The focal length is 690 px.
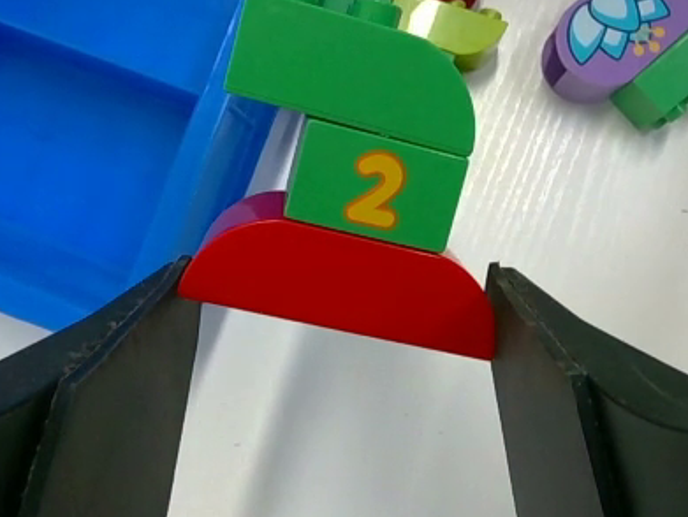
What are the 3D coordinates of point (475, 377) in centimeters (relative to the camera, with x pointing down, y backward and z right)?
(5.0, -29.7, 5.6)

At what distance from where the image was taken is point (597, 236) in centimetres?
29.3

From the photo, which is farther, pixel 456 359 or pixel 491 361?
pixel 456 359

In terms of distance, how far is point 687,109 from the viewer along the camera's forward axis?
0.27m

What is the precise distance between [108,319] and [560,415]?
0.07m

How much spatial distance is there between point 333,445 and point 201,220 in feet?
0.39

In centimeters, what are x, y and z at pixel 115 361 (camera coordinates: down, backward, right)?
(1.5, -10.2, -3.3)

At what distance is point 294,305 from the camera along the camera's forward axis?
5.23 inches

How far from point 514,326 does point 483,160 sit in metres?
0.19

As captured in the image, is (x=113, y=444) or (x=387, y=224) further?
(x=387, y=224)

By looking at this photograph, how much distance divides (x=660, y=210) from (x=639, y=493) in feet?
0.83

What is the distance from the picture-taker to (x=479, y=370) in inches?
11.69

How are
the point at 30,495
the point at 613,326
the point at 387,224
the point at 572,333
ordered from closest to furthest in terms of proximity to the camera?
the point at 30,495
the point at 572,333
the point at 387,224
the point at 613,326

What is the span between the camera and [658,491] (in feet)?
0.20

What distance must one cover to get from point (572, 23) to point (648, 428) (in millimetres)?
237

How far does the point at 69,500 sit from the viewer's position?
8.9cm

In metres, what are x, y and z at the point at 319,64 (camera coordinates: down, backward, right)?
(-0.035, -0.120, -0.004)

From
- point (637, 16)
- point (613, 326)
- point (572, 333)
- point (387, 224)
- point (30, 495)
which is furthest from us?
point (613, 326)

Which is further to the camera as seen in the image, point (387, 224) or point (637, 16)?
point (637, 16)

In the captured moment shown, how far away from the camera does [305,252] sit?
0.13m

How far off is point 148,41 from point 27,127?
0.221 ft

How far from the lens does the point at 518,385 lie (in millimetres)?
119

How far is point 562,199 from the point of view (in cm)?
29.4
